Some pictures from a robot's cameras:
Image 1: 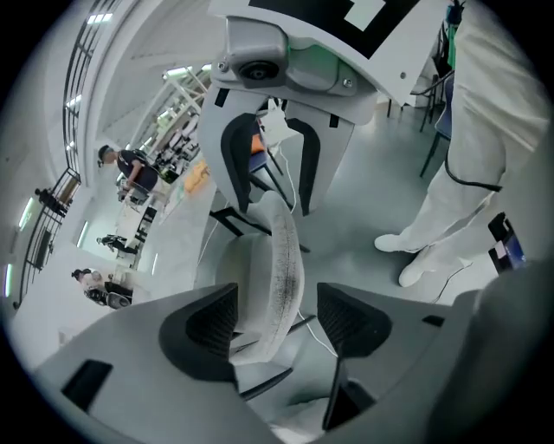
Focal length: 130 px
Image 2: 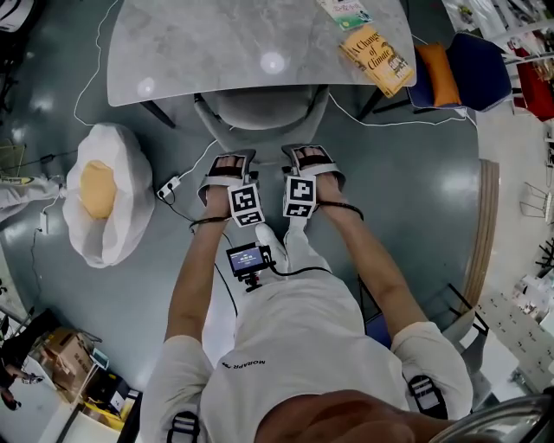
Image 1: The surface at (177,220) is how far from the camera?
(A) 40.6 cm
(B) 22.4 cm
A
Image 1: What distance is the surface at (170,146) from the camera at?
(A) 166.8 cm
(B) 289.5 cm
A
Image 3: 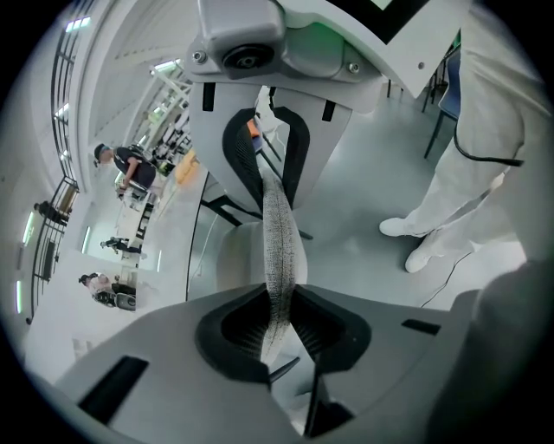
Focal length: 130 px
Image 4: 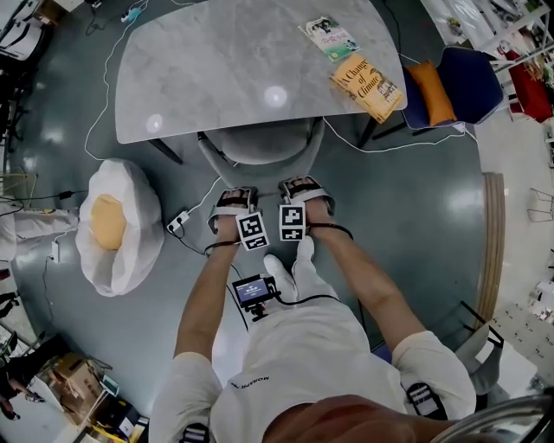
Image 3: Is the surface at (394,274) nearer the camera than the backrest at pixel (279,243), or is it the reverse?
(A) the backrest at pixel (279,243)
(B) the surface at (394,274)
A
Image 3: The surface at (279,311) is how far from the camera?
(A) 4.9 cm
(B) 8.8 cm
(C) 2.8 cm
B
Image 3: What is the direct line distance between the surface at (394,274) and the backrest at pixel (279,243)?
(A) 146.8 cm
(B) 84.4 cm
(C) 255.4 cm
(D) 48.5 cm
B
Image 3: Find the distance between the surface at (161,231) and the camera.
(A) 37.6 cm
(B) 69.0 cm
A
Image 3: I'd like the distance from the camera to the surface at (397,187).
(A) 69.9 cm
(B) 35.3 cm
A
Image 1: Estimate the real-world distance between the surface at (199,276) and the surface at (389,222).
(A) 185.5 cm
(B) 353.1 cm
A
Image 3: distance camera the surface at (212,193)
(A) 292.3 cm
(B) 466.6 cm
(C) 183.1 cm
C
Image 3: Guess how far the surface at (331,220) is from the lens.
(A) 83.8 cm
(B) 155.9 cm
A
